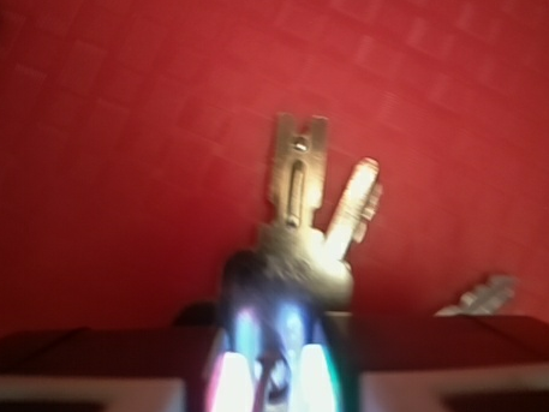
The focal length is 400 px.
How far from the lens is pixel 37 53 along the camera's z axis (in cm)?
7.8

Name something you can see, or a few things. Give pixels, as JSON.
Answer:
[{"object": "keys", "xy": [304, 218]}]

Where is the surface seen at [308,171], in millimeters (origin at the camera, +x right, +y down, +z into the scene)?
(7, -7, 84)

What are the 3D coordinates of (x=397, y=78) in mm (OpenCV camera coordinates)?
(27, -28, 87)

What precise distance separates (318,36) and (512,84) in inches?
1.80

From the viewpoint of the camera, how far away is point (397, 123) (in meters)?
0.086

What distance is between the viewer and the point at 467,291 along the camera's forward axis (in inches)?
3.47

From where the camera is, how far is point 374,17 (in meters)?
0.086

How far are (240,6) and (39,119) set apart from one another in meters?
0.048

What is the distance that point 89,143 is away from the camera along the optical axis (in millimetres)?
79

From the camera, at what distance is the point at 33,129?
7.8 centimetres

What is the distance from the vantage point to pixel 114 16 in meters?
0.080

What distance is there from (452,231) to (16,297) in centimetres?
9.4

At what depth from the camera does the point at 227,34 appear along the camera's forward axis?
0.270 feet

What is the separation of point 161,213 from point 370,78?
53mm
